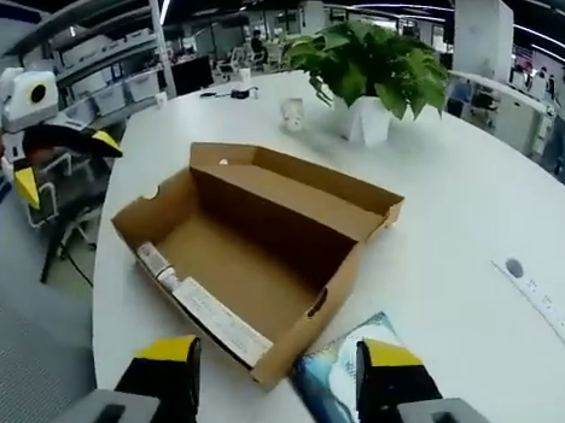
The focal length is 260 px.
Farther one, the box at (277, 229) or the potted plant at (373, 70)? -> the potted plant
From where this photo was taken, how far away is the small white cup at (292, 112)? Roughly is fine. Write numbers in words. -> sixty-five centimetres
From the camera's viewpoint, is the spot at (185, 260) closer in than the packet at (337, 395)? -> no
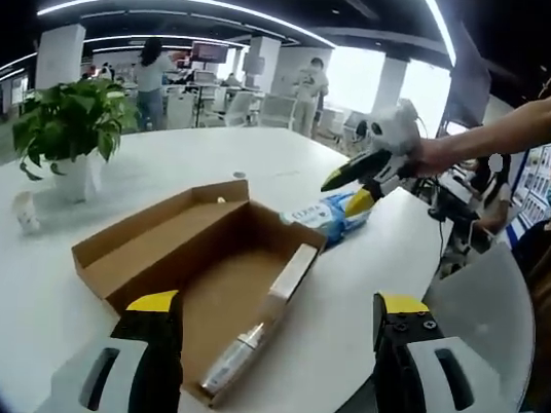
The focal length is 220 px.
Farther one, the spot at (213, 98) or the spot at (193, 233)? -> the spot at (213, 98)
From where this photo was taken, how far away is the spot at (436, 231)? Roughly is fine. Write numbers in words. -> sixty-two centimetres
From the camera's viewpoint, is the brown cardboard shoe box at (204, 234) closer in than the spot at (379, 57)? -> yes
